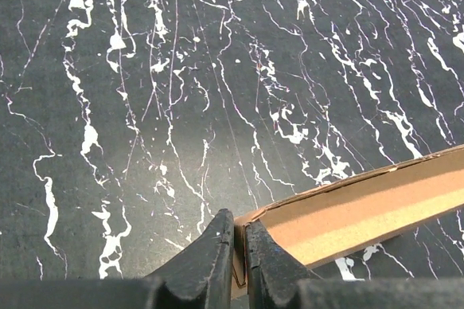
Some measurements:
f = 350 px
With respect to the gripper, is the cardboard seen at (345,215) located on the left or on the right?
right

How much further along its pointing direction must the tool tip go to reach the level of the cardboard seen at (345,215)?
approximately 0.6 in

